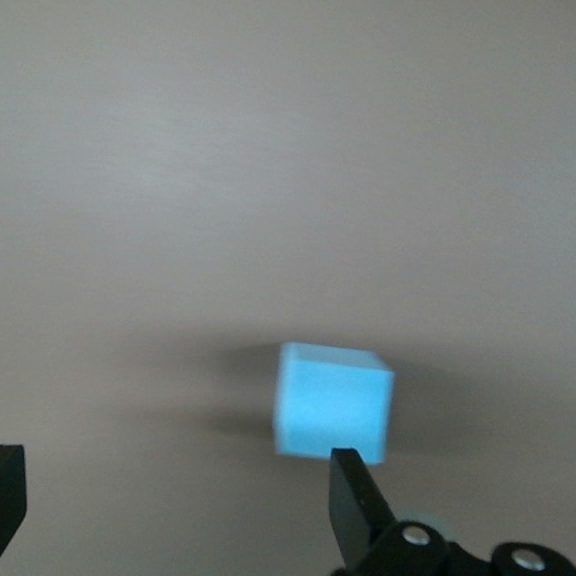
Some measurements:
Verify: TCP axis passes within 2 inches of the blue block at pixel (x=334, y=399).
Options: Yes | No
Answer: No
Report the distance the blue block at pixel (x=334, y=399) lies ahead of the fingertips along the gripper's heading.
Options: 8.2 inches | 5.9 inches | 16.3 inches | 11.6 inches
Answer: 5.9 inches
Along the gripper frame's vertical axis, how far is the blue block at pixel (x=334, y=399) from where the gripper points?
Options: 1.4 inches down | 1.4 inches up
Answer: 1.4 inches down
